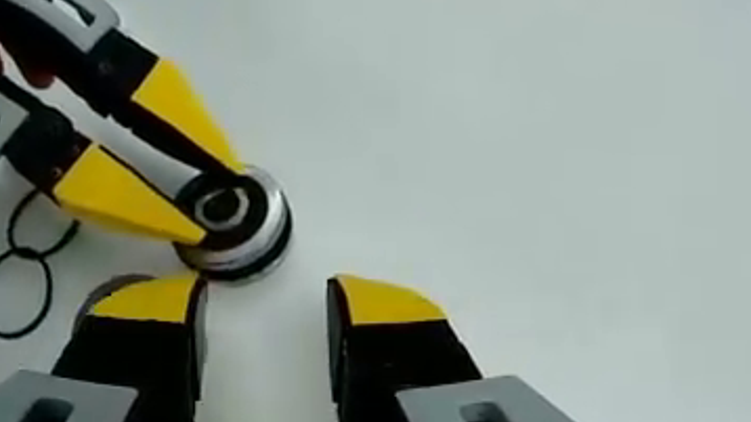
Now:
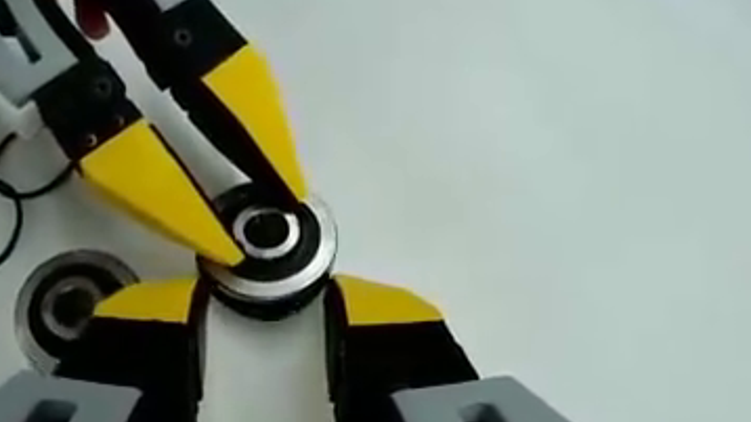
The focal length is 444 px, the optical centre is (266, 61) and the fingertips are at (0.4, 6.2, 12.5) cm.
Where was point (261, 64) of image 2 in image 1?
[175, 72]
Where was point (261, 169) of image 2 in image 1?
[200, 157]
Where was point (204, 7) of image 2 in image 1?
[117, 39]
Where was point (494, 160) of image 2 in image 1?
[439, 96]
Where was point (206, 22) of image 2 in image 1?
[122, 50]
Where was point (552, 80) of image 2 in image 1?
[480, 8]
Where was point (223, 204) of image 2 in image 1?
[182, 196]
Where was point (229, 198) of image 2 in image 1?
[186, 190]
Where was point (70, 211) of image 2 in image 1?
[86, 252]
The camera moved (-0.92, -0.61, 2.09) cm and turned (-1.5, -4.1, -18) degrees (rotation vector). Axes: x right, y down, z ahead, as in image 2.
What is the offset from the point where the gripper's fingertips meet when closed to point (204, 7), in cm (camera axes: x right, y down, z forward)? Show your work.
In image 1: (117, 39)
Lens distortion: too large to triangulate
Estimated depth ≈ 13.2 cm
Right of the camera = (x − centre x) × depth / focal length = (204 − 266) × 13.2 / 444 = -1.8 cm
Down from the camera = (y − centre y) × depth / focal length = (7 − 61) × 13.2 / 444 = -1.6 cm
Offset = (right, down, depth) − fingertips = (-1.8, -1.6, 13.2) − (0.4, 6.2, 12.5) = (-2.2, -7.8, 0.7) cm
Between the fingers? no
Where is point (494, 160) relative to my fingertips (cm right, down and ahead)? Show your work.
In image 1: (439, 96)
Lens distortion: too large to triangulate
Estimated depth ≈ 16.4 cm
Right of the camera ≈ 9.4 cm
Down from the camera ≈ 4.1 cm
Offset = (right, down, depth) − fingertips = (9.4, 4.1, 16.4) − (0.4, 6.2, 12.5) = (9.0, -2.1, 3.9) cm
Between the fingers? no
